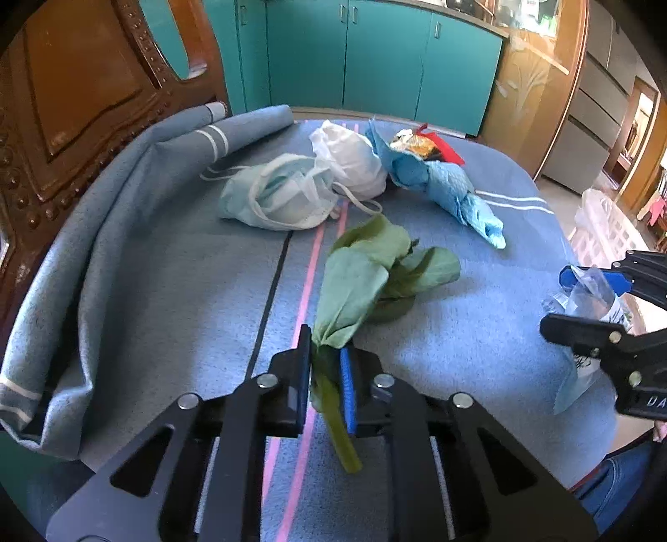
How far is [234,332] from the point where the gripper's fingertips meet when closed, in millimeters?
49

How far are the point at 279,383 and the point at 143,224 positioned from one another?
161mm

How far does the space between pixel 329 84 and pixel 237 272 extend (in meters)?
1.431

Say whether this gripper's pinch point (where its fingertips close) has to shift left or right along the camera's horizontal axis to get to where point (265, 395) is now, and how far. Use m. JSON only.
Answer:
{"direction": "left", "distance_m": 0.018}

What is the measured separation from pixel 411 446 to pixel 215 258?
0.515 ft

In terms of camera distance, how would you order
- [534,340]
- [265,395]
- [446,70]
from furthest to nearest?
[446,70] → [534,340] → [265,395]

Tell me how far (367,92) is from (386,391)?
1.514m

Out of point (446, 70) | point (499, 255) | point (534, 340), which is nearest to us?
point (534, 340)

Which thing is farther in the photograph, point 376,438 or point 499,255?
point 499,255

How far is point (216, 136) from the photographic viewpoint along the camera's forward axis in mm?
186

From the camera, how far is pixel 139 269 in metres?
0.156

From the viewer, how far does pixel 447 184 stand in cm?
16.4

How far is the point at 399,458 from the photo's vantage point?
0.153 ft

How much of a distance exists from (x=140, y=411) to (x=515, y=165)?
0.434m

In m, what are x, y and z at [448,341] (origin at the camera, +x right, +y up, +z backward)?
(0.071, -0.041, -0.128)

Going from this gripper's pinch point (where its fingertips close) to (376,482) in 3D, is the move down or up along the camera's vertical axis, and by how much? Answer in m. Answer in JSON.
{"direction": "down", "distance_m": 0.063}

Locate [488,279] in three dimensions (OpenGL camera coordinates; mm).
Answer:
(116, -8, -151)

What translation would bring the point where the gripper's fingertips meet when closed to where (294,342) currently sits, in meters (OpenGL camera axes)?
(-0.015, -0.004, 0.000)

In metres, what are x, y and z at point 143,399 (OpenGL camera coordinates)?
(-0.100, -0.073, -0.102)

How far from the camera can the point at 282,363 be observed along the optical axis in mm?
92

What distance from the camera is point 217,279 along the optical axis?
0.154m

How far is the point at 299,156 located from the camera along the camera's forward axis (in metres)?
0.157

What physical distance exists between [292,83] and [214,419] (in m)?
1.554

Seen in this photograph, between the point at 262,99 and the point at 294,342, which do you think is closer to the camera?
the point at 294,342

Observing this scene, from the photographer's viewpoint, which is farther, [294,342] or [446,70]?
[446,70]

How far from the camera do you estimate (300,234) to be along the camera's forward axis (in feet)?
0.578

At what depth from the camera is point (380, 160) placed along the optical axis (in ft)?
0.522
